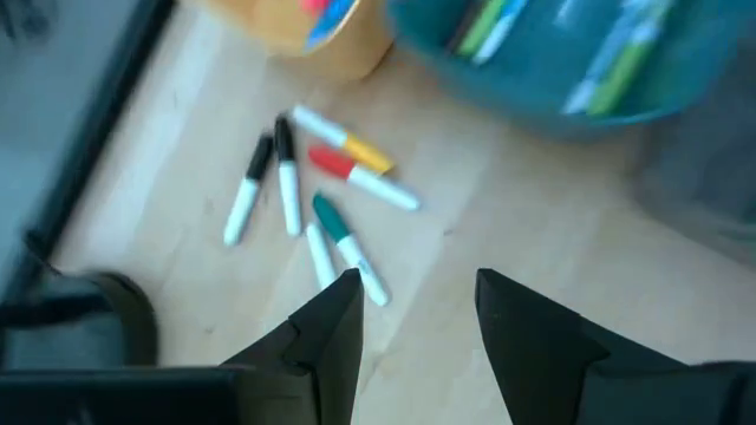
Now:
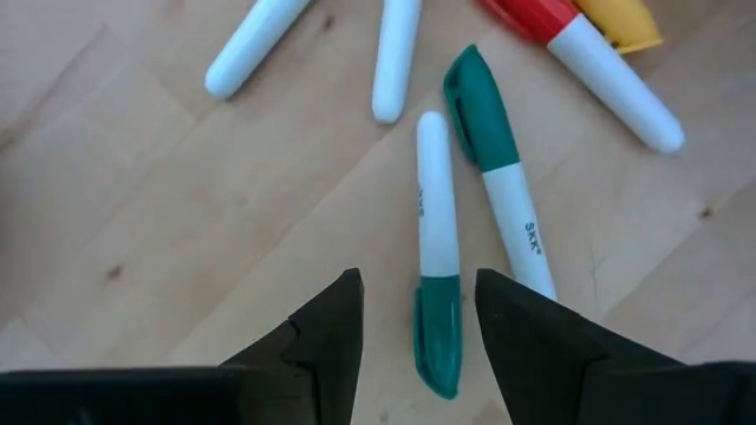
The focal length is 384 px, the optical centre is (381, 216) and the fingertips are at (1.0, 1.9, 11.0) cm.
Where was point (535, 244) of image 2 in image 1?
[364, 270]
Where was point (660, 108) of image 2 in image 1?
[402, 193]
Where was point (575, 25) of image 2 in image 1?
[355, 169]
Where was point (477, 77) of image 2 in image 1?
[321, 205]
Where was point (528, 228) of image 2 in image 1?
[359, 263]
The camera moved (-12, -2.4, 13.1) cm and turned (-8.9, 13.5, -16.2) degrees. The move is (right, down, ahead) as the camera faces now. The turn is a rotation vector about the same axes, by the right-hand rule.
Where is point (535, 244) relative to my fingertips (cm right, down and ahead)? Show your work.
In image 1: (364, 270)
Lens distortion: small
Corrected for the turn = (364, 270) rotated by (8.9, -13.5, 16.2) degrees = (266, 191)
Shift in x = 266 - 535 = -269 px
Pixels from centre = 266 - 381 = -115 px
Depth = (focal length × move right - pixels from centre × move ahead) / shift = (384 × (-12) - (-115) × 13.1) / (-269) = (-4608 - (-1506.5)) / (-269) = -3101.5 / (-269) = 11.5 cm
Right of the camera = (x - centre x) × depth / focal length = (535 - 381) × 11.5 / 384 = 4.6 cm
Down from the camera = (y - centre y) × depth / focal length = (244 - 216) × 11.5 / 384 = 0.8 cm
Offset = (right, down, depth) - fingertips = (4.6, 0.8, 11.5) - (1.0, 1.9, 11.0) = (3.6, -1.1, 0.5) cm
Between the fingers? maybe
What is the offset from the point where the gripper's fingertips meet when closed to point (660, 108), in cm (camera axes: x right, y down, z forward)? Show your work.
In image 1: (402, 193)
Lens distortion: small
Corrected for the turn = (402, 193) rotated by (8.9, -13.5, 16.2) degrees = (326, 126)
Shift in x = 326 - 660 = -334 px
Pixels from centre = 326 - 381 = -55 px
Depth = (focal length × move right - pixels from centre × move ahead) / shift = (384 × (-12) - (-55) × 13.1) / (-334) = (-4608 - (-720.5)) / (-334) = -3887.5 / (-334) = 11.6 cm
Right of the camera ≈ 8.6 cm
Down from the camera ≈ -3.3 cm
Offset = (right, down, depth) - fingertips = (8.6, -3.3, 11.6) - (1.0, 1.9, 11.0) = (7.6, -5.2, 0.6) cm
Between the fingers? no
